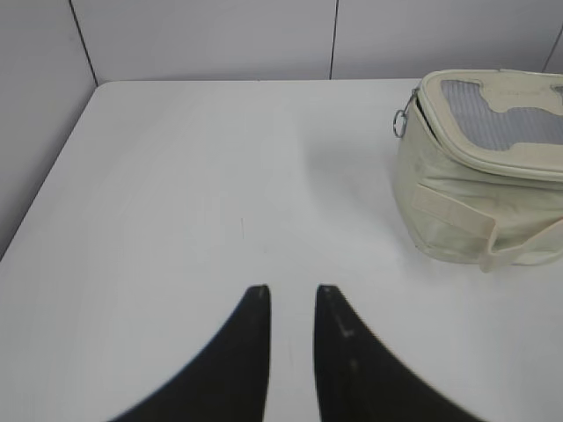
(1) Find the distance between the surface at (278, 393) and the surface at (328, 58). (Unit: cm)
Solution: 57.5cm
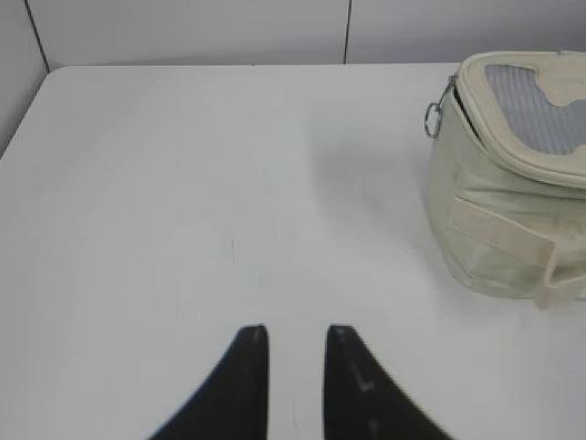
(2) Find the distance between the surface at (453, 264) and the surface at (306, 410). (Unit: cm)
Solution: 17.8cm
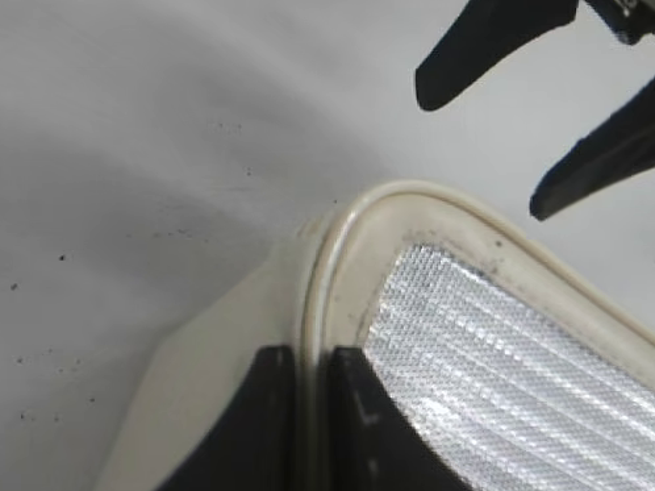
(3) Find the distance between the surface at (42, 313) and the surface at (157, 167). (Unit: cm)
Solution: 8.4cm
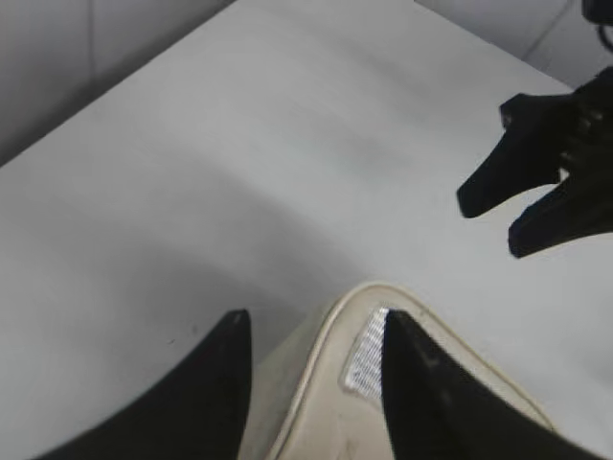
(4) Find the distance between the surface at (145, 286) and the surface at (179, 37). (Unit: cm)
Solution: 42.2cm
